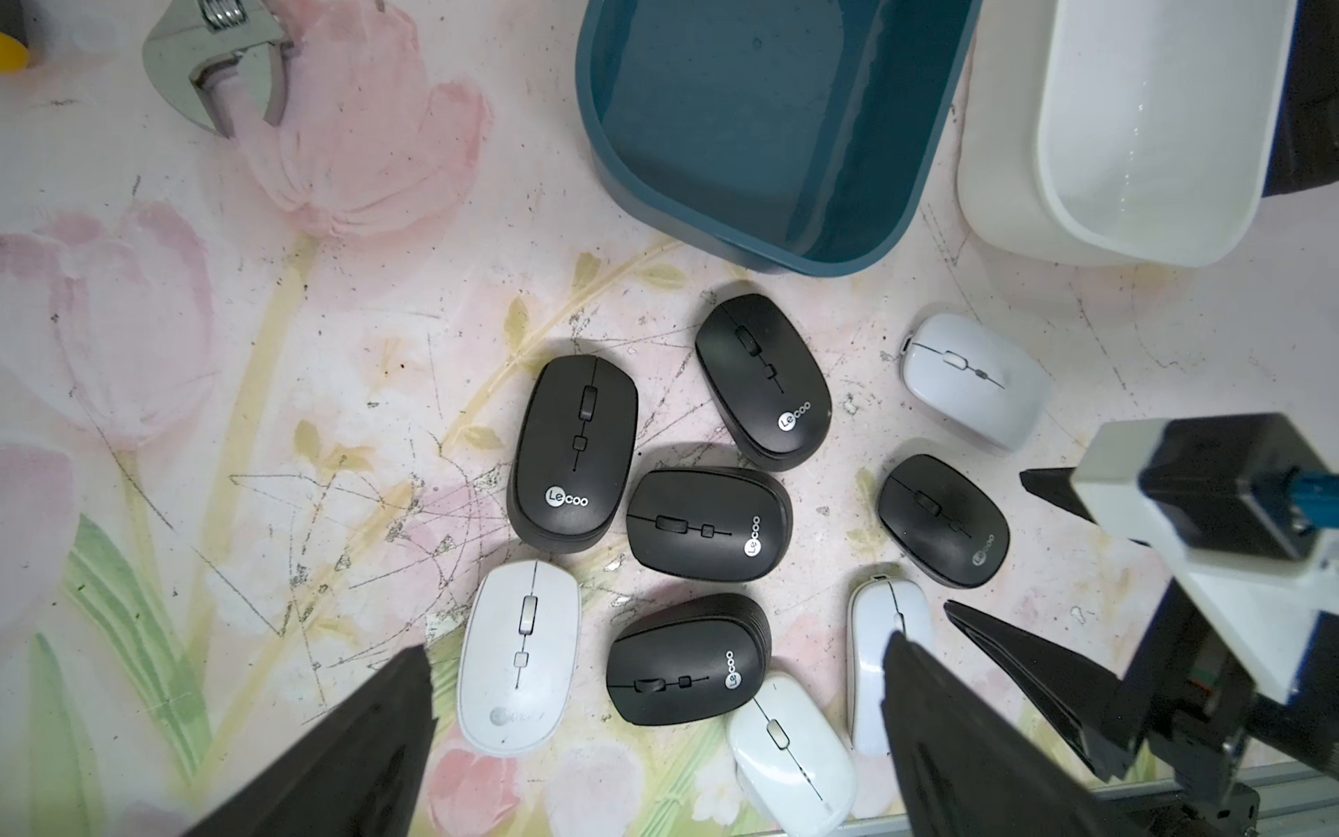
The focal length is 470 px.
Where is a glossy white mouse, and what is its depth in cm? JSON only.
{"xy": [797, 768], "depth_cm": 27.6}
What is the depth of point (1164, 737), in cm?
17.0
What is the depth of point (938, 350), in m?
0.285
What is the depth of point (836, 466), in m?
0.300
